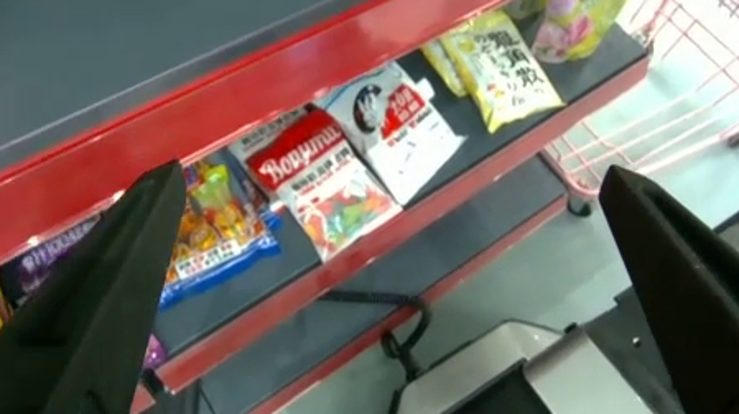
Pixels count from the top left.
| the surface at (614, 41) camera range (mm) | 885 |
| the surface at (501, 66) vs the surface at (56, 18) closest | surface at (56, 18) |
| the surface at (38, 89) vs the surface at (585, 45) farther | surface at (585, 45) |
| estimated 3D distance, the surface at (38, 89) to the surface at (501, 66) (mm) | 669 |
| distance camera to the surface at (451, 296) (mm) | 1209 |
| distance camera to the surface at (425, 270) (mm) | 1121 |
